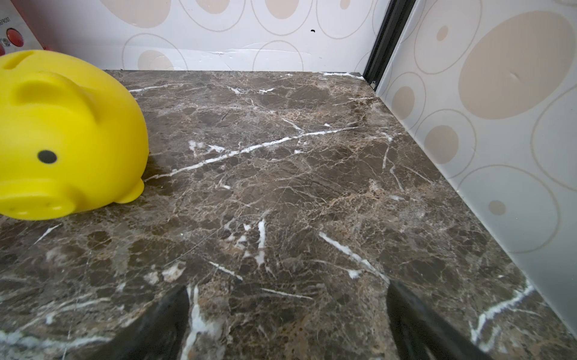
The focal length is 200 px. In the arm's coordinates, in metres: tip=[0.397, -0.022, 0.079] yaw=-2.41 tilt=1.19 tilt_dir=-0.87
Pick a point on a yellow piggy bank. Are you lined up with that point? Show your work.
Yellow piggy bank: at (75, 138)
Spot straight below the gripper: (279, 320)
Offset right in the image ≈ -0.134 m
Offset up in the image ≈ 0.073 m
Image right, in the arm's axes = (cos(yaw), sin(yaw)) = (cos(-2.41), sin(-2.41)) = (-0.744, -0.668)
Image up, in the arm's axes = (-sin(yaw), cos(yaw)) = (0.668, -0.744)
Move = offset right × image right + offset up × image up = -0.134 × (-0.744, -0.668) + 0.073 × (0.668, -0.744) = (0.148, 0.035) m
Goal = tip + move = (0.397, -0.022) + (0.148, 0.035) = (0.545, 0.013) m
Distance to move = √(0.148² + 0.035²) = 0.152 m
Lined up (within 0.02 m)? 0.152 ≥ 0.02, so no
